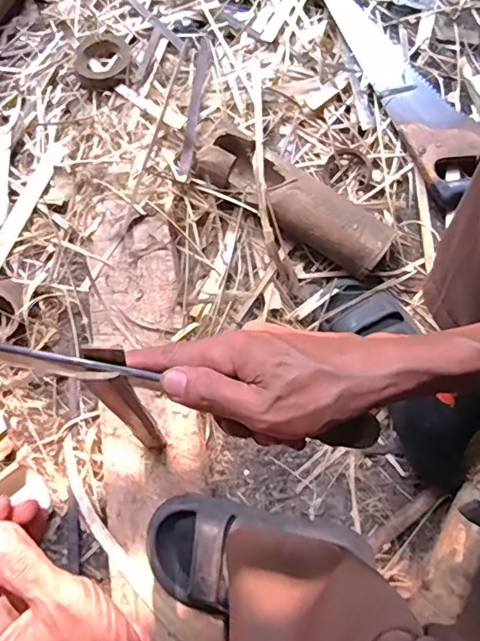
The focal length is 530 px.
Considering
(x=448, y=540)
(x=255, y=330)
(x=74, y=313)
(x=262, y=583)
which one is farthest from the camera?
(x=74, y=313)

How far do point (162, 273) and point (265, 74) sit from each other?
35.5 centimetres

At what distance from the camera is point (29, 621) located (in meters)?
0.312

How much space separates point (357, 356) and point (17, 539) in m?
0.210

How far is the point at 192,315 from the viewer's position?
0.712 metres

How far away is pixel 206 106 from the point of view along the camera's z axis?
30.41 inches

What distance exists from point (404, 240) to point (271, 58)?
1.173 feet

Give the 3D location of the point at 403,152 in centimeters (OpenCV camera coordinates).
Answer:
(25.0, -25.8, 76.2)

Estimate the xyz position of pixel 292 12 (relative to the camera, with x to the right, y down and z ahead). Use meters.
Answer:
(0.083, -0.495, 0.773)

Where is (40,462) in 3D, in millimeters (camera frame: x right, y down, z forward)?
(-254, 174, 728)

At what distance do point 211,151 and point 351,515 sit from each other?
50.1cm

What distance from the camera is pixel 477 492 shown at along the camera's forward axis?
2.137 feet

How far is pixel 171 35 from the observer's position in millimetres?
811

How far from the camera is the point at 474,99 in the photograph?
0.791 m

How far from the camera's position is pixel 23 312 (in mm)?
731

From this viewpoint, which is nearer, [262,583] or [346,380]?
[346,380]

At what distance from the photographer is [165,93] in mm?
792

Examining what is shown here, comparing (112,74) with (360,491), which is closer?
(360,491)

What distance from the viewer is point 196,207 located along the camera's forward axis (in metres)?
0.738

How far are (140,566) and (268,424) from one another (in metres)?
0.424

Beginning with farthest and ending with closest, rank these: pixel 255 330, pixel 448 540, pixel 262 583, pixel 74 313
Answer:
pixel 74 313 → pixel 448 540 → pixel 262 583 → pixel 255 330

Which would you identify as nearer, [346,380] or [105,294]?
[346,380]

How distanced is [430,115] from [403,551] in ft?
1.978
